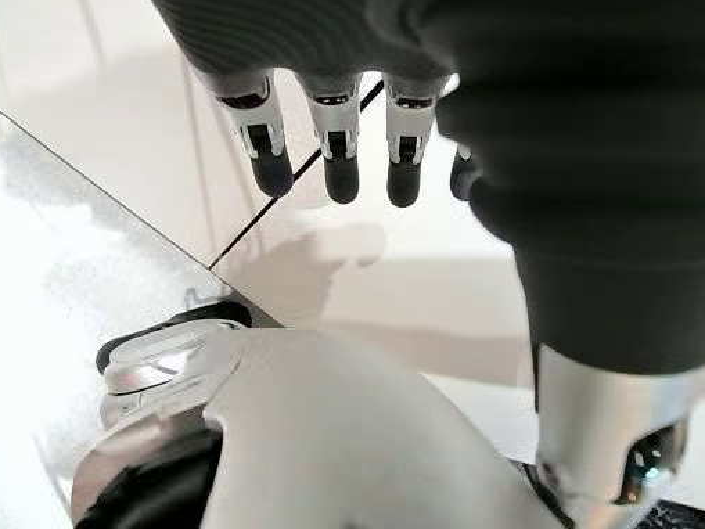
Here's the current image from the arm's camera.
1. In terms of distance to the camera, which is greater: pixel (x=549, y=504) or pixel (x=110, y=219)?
Pixel (x=110, y=219), it's more distant.
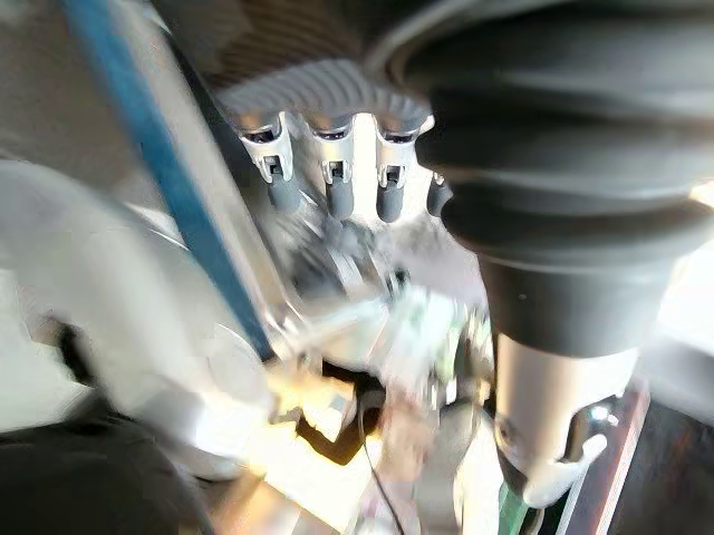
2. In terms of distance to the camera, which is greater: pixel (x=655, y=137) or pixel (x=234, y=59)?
Pixel (x=234, y=59), it's more distant.
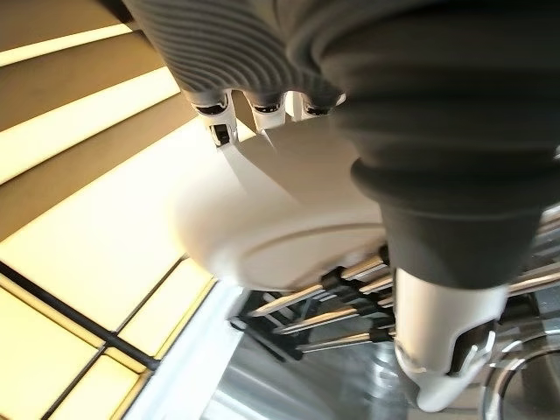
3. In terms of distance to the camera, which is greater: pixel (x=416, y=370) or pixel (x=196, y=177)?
Pixel (x=196, y=177), it's more distant.
